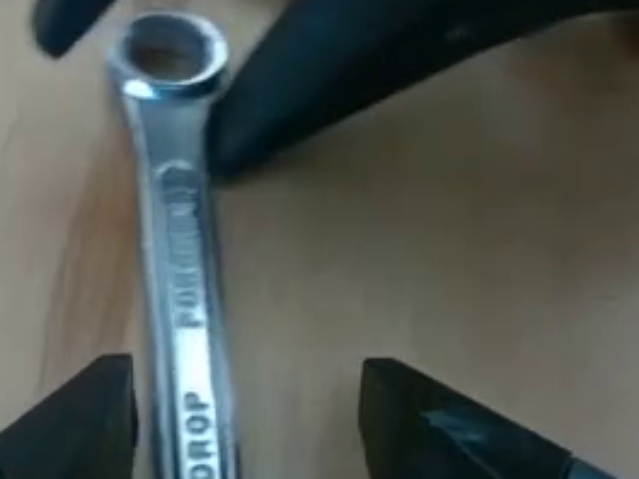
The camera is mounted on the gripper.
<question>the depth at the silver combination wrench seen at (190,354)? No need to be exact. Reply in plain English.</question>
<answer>Looks like 4 inches.</answer>
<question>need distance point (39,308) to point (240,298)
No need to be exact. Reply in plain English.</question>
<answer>The distance is about 1 inch.</answer>
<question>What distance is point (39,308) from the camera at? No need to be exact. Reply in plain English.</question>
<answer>About 4 inches from the camera.</answer>
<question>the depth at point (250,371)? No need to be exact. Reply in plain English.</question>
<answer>Looks like 4 inches.</answer>
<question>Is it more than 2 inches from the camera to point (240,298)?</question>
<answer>Yes.</answer>
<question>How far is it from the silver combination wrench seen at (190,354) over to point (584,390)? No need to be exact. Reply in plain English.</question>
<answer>About 2 inches.</answer>
